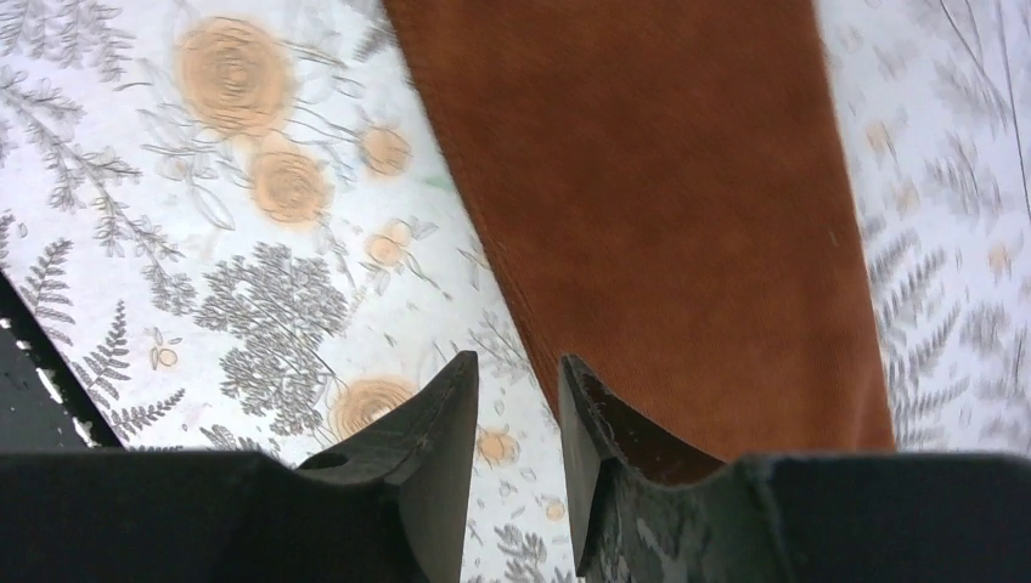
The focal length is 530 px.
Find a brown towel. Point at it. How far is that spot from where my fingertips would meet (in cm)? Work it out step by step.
Where the fingertips would meet: at (517, 359), depth ≈ 14.9 cm
Brown towel: at (631, 115), depth ≈ 19.8 cm
Ahead = object depth - fingertip depth = 19.8 - 14.9 = 4.9 cm
Right of the fingertips ≈ 4.3 cm
Down from the fingertips ≈ -8.6 cm
Straight-line distance = sqrt(ahead^2 + right^2 + down^2) = sqrt(4.9^2 + 4.3^2 + (-8.6)^2) = 10.8 cm
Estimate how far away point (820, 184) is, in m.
0.212
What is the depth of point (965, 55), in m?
0.209
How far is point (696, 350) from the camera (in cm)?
23.1
